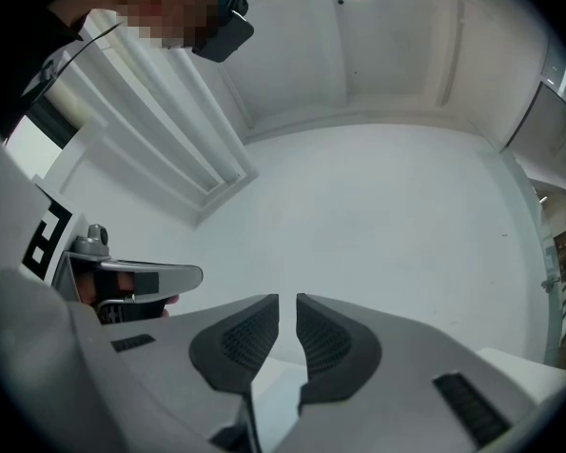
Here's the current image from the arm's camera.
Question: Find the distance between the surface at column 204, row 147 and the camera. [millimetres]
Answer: About 778 mm.

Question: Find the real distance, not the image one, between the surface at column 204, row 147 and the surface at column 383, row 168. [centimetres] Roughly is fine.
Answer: That's roughly 110 cm.

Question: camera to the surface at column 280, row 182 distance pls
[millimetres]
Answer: The surface at column 280, row 182 sits about 908 mm away.

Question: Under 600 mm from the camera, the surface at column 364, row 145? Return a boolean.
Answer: false

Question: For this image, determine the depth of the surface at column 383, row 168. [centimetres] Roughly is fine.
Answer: About 71 cm from the camera.

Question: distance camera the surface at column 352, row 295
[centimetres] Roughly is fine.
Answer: That's 56 cm.

